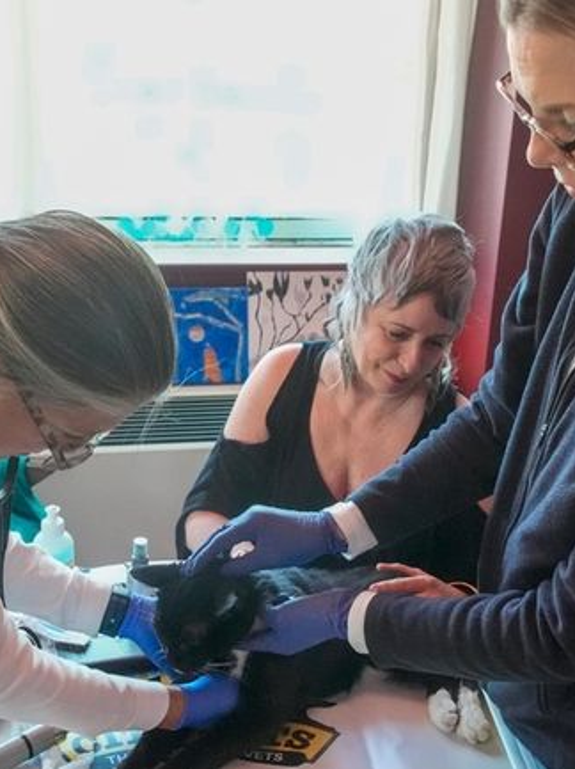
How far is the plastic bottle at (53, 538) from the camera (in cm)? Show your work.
Edge pixels: (55, 504), (55, 560)
Actual span ≈ 8.6 cm
Apparent span = 560 − 504 = 56 px
Focal length ≈ 980 px
Distance = focal length × actual span / apparent span = 980 × 8.6 / 56 = 150.5 cm
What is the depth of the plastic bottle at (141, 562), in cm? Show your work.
Edge pixels: (136, 536), (142, 594)
Actual span ≈ 7.6 cm
Apparent span = √((142 − 136)² + (594 − 536)²) = 58 px
Distance = focal length × actual span / apparent span = 980 × 7.6 / 58 = 128.4 cm
